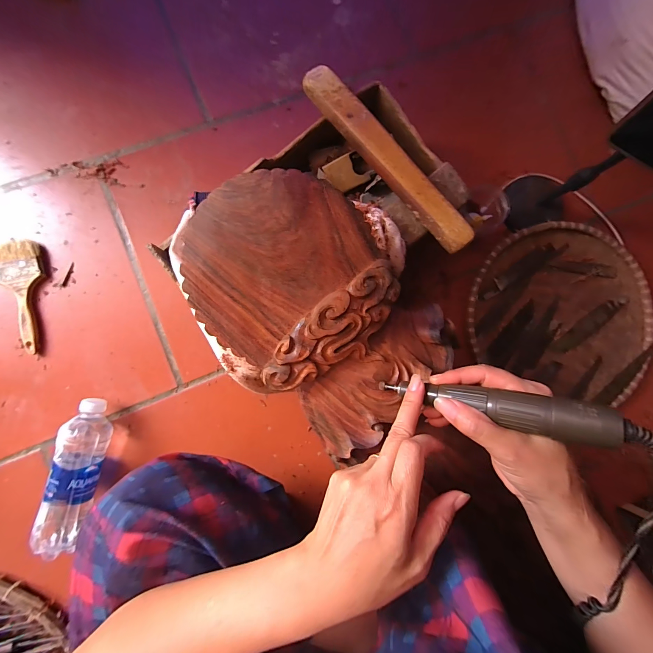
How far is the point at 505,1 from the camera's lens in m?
0.571

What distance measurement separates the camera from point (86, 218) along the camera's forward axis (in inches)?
19.59

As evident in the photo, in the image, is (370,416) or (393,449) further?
(370,416)

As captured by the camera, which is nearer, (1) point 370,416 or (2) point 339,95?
(1) point 370,416

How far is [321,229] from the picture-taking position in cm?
26.9

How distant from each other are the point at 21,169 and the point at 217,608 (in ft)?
2.274

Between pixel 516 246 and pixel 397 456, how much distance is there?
473 millimetres

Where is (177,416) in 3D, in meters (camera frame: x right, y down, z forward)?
(-0.244, 0.145, 0.499)

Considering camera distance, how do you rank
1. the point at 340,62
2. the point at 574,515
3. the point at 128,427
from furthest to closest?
the point at 340,62, the point at 128,427, the point at 574,515

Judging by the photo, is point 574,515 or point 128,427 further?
point 128,427

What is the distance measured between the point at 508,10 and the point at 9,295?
3.382 ft

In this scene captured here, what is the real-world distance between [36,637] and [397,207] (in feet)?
2.659

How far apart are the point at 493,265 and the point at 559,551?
0.420 m

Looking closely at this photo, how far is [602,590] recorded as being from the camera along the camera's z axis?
22.4 centimetres

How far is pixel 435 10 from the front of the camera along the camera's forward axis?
0.561 m

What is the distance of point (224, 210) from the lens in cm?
25.4

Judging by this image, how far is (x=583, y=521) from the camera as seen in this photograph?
0.214 metres

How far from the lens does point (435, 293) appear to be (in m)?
0.541

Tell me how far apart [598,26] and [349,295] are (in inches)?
29.85

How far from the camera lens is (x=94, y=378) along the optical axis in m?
0.484

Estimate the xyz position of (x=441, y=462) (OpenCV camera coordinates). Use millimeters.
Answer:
(115, 135, 307)

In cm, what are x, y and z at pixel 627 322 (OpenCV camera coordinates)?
(55.0, -0.9, 55.1)

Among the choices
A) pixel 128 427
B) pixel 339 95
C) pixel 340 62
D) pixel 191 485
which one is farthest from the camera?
pixel 340 62
